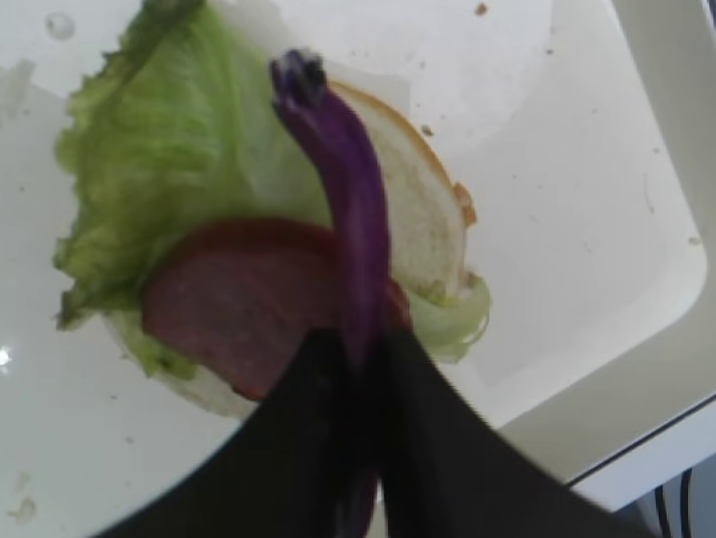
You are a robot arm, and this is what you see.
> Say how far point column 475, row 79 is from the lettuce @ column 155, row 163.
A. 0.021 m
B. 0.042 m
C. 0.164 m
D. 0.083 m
D.
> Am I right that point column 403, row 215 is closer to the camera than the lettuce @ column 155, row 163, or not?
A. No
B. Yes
A.
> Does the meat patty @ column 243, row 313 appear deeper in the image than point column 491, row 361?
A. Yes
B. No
B.
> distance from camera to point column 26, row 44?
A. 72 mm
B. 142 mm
B.
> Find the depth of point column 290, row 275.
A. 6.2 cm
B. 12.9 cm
B.
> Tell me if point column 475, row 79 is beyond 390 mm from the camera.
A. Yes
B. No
B.
